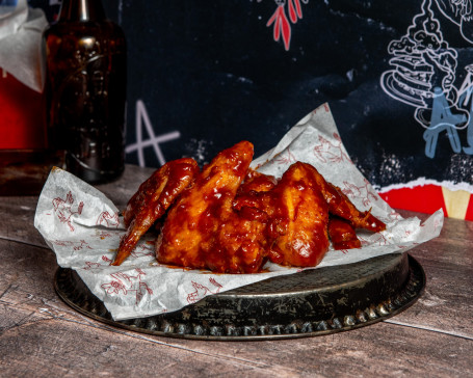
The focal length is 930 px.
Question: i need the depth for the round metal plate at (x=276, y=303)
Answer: 60.9 cm.

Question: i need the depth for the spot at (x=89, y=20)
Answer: 92.8 cm.

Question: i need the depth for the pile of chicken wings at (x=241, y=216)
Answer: 64.2 cm.

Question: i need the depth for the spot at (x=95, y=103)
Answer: 93.5 cm.

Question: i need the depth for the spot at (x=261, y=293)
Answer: 60.9 cm.

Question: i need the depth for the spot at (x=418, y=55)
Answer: 87.9 cm.

